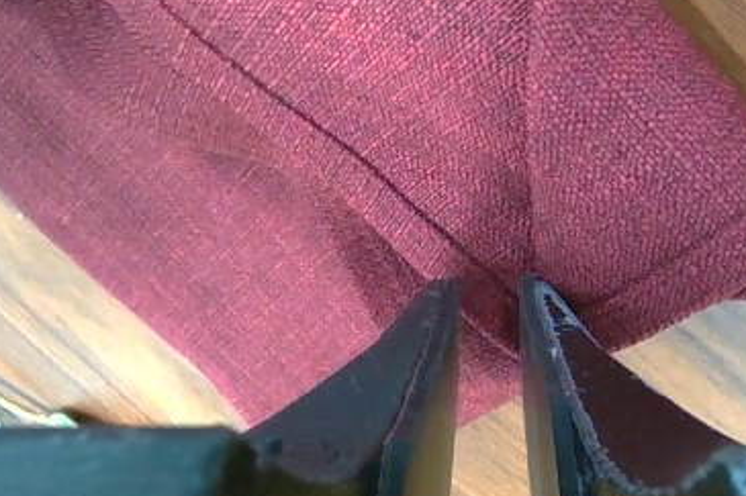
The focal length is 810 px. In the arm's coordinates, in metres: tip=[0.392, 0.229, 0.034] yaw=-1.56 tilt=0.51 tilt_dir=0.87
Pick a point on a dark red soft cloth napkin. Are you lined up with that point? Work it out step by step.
Dark red soft cloth napkin: pixel (311, 60)
Where the gripper would land: (502, 270)
Error right in the picture: about -0.040 m
Error up in the picture: about 0.037 m
Picture right, in the arm's axes = (cos(yaw), sin(yaw)) = (cos(-1.56), sin(-1.56)) = (0.011, -1.000)
Picture up, in the arm's axes = (-sin(yaw), cos(yaw)) = (1.000, 0.011)
Move = error right * picture right + error up * picture up = -0.040 * (0.011, -1.000) + 0.037 * (1.000, 0.011) = (0.037, 0.040) m
New position = tip + move = (0.392, 0.229) + (0.037, 0.040) = (0.429, 0.269) m
Length of the move = sqrt(0.037^2 + 0.040^2) = 0.054 m
Lined up (within 0.02 m)? 0.054 >= 0.02, so no
